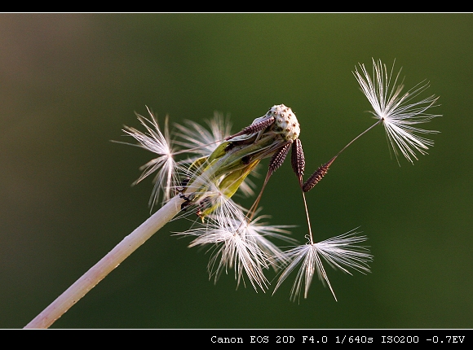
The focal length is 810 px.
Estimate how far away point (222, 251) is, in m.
0.08
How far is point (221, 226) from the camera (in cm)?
7.8
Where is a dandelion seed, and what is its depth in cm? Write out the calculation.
Pixel: (240, 247)
Edges: (179, 233), (285, 260)
Size in the image = sqrt((285 - 179)**2 + (260 - 233)**2) = 109 px
Actual size ~ 1.1 cm
Depth = focal length * actual size / size in the image = 810 * 1.1 / 109 = 8.2 cm
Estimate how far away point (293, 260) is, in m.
0.08
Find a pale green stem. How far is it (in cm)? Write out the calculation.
Pixel: (106, 265)
Edges: (24, 327), (181, 199)
Size in the image = sqrt((181 - 24)**2 + (327 - 199)**2) = 203 px
Actual size ~ 1.6 cm
Depth = focal length * actual size / size in the image = 810 * 1.6 / 203 = 6.4 cm
